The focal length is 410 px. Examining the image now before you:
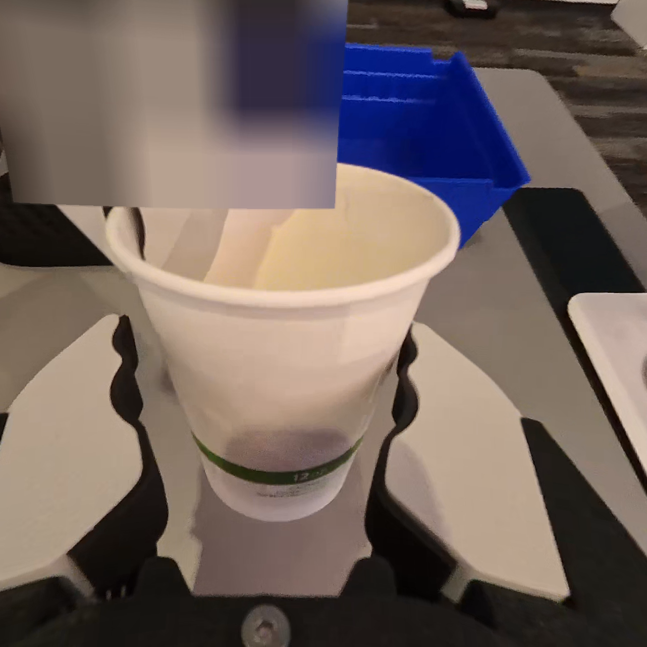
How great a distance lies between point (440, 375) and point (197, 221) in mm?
74

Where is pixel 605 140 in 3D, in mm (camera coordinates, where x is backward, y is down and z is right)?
(-2132, -825, 1266)

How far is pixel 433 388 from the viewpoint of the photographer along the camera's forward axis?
0.320 ft

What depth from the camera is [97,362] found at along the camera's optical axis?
0.092m

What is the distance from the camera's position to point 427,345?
113 mm

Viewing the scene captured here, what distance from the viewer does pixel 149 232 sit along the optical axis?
10.7 centimetres

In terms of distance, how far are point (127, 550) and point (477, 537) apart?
0.186ft

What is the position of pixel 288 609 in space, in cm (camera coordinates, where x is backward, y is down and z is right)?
(-4.8, 3.6, -0.4)

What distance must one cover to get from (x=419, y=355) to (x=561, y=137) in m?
0.657

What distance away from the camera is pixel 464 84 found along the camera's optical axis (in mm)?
475

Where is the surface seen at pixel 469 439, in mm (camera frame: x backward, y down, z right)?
(-84, 24, 28)

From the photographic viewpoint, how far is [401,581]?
0.071 m

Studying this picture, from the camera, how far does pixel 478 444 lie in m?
0.083

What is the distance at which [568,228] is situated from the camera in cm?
52.9

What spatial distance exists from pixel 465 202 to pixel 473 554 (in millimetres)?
377

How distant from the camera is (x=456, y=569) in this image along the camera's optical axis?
0.200 feet
